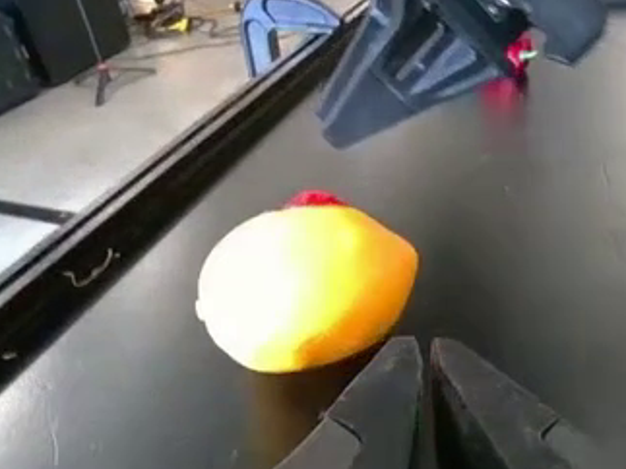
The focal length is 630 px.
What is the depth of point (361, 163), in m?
0.364
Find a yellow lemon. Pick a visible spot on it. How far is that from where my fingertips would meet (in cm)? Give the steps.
Where the fingertips would meet: at (430, 371), depth ≈ 11.0 cm
Yellow lemon: at (305, 281), depth ≈ 20.9 cm
Ahead = object depth - fingertip depth = 20.9 - 11.0 = 9.9 cm
Right of the fingertips ≈ -3.2 cm
Down from the fingertips ≈ -1.2 cm
Straight-line distance = sqrt(ahead^2 + right^2 + down^2) = sqrt(9.9^2 + (-3.2)^2 + (-1.2)^2) = 10.5 cm
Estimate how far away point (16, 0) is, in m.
2.817
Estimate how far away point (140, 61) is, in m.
3.224
